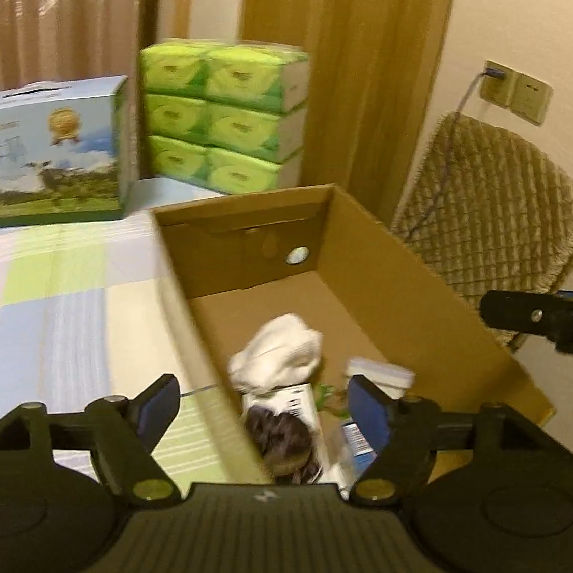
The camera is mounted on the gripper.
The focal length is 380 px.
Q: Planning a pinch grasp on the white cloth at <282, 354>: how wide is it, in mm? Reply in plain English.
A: Width-wise, the white cloth at <282, 354> comes in at 80 mm.
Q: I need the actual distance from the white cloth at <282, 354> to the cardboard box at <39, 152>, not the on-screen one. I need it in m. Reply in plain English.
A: The real-world distance between the white cloth at <282, 354> and the cardboard box at <39, 152> is approximately 0.433 m.
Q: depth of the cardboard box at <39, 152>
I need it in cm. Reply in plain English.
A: The cardboard box at <39, 152> is at a depth of 44.3 cm.
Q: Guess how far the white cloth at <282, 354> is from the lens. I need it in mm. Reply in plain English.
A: The white cloth at <282, 354> sits 316 mm from the camera.
